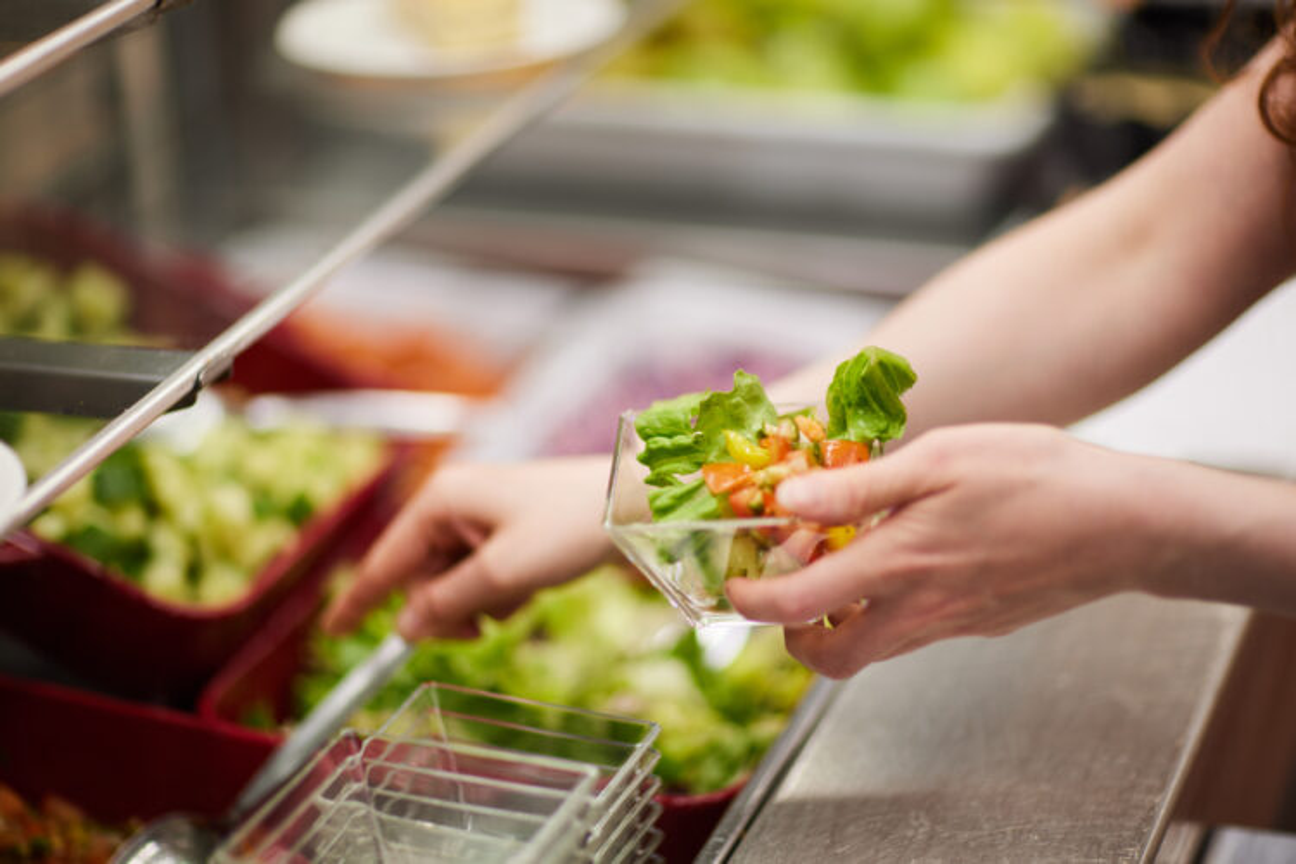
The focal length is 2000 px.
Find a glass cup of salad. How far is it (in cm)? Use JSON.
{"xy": [738, 479], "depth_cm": 71.7}
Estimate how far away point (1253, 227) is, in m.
0.917
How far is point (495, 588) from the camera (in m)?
0.893
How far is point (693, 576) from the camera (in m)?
0.730
